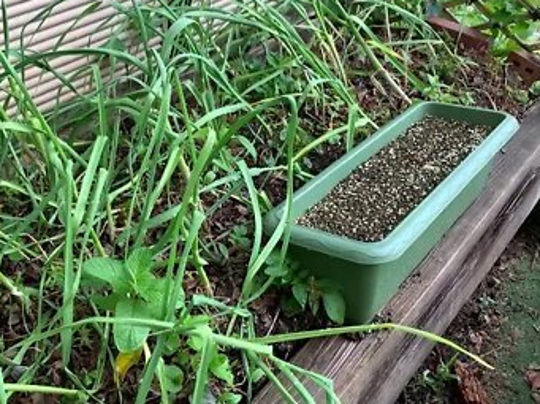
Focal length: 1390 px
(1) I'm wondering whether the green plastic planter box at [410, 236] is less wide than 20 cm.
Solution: No
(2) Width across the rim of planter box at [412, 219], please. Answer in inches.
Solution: Somewhere near 8.3 in.
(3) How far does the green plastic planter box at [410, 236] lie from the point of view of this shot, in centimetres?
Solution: Looks like 262.3 cm.
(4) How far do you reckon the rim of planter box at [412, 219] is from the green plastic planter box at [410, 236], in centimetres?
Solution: The distance is about 6.6 cm.
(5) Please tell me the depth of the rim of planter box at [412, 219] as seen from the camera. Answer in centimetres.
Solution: The camera is 267.9 cm from the rim of planter box at [412, 219].
